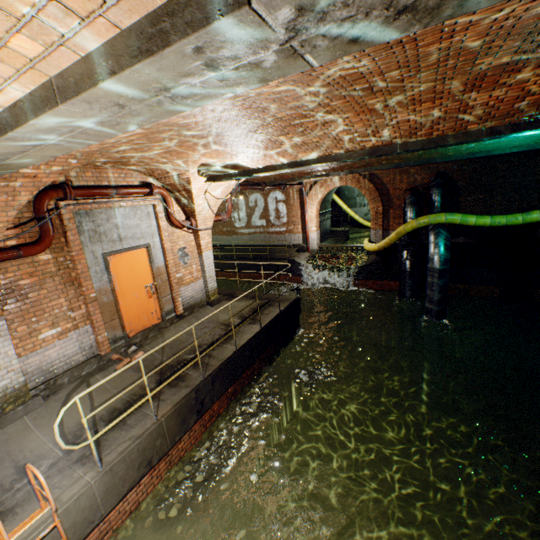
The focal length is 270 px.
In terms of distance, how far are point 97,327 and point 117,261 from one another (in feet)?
5.07

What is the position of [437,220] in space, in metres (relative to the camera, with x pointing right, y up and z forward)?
(6.50, 1.92, 10.48)

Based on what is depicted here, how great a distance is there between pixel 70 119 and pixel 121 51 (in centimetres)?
78

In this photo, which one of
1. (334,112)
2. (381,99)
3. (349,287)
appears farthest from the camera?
(349,287)

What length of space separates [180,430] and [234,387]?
6.04 ft

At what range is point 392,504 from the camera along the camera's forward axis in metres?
7.84

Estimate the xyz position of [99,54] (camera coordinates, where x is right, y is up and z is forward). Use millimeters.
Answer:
(-774, 977, 1224)

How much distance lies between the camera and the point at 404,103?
359 centimetres

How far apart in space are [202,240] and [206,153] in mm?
3470

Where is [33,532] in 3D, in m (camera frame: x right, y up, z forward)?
(-2.94, -3.27, 3.36)

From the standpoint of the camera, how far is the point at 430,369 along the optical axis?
10.4 metres

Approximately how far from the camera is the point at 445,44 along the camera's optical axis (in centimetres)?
215

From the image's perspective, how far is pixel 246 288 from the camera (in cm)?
1755

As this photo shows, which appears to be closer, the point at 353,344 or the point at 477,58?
the point at 477,58

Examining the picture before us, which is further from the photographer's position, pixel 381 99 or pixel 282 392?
pixel 282 392

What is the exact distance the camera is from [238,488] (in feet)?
24.0

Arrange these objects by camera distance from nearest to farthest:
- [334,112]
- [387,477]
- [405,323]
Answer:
[334,112]
[387,477]
[405,323]

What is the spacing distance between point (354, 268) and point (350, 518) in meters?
9.53

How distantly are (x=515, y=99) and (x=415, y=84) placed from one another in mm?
1643

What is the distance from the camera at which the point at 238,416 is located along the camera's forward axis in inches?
283

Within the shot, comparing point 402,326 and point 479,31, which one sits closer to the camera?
point 479,31

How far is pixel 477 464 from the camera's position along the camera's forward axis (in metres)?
8.84

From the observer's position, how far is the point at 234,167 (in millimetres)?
6441
